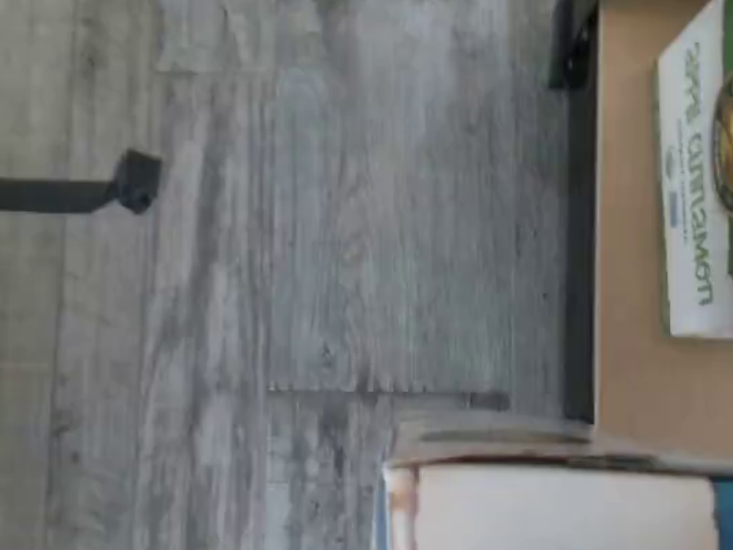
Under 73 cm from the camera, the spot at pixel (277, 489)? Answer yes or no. yes
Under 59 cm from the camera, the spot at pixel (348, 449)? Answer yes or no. yes
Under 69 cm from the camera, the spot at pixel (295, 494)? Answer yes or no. yes
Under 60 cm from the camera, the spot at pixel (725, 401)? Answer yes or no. yes
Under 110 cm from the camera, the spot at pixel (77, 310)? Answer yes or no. yes
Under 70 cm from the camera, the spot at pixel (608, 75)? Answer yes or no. yes
